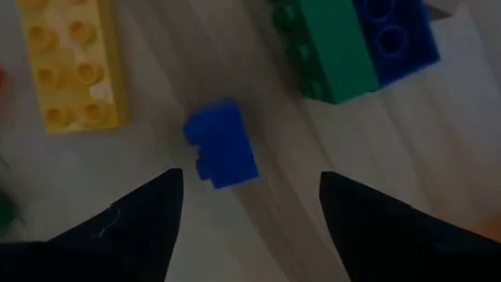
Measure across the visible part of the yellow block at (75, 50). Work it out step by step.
Real size ≈ 3.6 cm
Edge pixels: (29, 61), (117, 41)
Size in the image = sqrt((117 - 29)^2 + (61 - 41)^2) = 90 px
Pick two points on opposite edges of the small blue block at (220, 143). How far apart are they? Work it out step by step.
Real size ≈ 2.1 cm
Edge pixels: (198, 151), (247, 135)
Size in the image = sqrt((247 - 198)^2 + (151 - 135)^2) = 52 px
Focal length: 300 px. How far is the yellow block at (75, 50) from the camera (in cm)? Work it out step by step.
Depth = focal length * real size / size in the image = 300 * 3.6 / 90 = 12.0 cm
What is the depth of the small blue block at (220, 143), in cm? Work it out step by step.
Depth = focal length * real size / size in the image = 300 * 2.1 / 52 = 12.1 cm
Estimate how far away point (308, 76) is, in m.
0.13
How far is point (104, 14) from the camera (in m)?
0.12
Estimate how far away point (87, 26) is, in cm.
11.9
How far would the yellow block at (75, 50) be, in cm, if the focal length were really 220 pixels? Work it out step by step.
Depth = focal length * real size / size in the image = 220 * 3.6 / 90 = 8.8 cm
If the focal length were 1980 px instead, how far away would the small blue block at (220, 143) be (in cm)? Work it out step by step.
Depth = focal length * real size / size in the image = 1980 * 2.1 / 52 = 80.0 cm
